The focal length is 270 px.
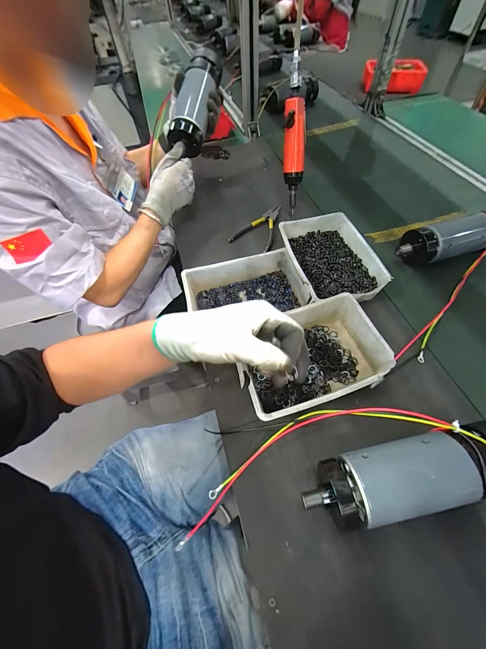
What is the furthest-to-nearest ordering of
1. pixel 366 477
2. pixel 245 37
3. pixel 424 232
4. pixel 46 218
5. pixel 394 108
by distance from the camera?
1. pixel 394 108
2. pixel 245 37
3. pixel 424 232
4. pixel 46 218
5. pixel 366 477

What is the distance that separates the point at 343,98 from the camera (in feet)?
3.58

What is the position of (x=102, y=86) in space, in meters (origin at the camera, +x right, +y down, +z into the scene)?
(-1.054, -1.774, 1.992)

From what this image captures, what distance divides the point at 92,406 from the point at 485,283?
1350 millimetres

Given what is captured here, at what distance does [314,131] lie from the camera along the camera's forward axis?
3.035ft

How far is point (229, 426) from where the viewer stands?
37.9 cm

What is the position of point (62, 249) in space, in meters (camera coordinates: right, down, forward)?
(-0.287, -0.119, 0.424)

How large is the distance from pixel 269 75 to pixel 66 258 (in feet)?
5.07

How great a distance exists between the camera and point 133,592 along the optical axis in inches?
12.95

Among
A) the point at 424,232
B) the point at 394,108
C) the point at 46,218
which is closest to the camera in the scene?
the point at 46,218

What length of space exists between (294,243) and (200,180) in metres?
0.38

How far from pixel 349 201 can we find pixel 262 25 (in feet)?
6.56

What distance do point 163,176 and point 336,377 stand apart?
48.6 cm

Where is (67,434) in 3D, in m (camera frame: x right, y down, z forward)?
(-0.713, 0.446, 1.083)

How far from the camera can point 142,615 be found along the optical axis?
32.3 centimetres

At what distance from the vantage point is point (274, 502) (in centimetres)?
33.1

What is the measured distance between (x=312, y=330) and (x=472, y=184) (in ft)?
2.10

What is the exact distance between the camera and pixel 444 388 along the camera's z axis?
0.40 metres

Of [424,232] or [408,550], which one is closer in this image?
[408,550]

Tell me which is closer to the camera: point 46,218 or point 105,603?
point 105,603

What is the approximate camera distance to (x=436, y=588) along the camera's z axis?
271mm

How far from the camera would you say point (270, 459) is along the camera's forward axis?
35.5 centimetres

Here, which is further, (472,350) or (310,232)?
(310,232)
